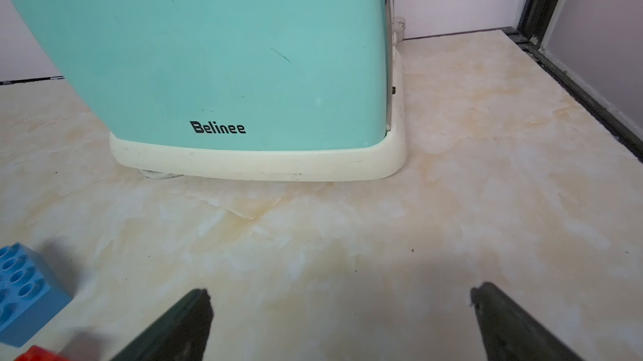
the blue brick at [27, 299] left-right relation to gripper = left
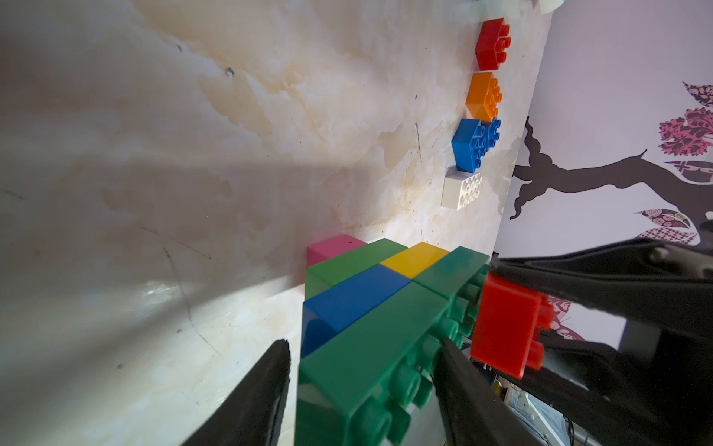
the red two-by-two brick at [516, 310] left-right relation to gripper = right
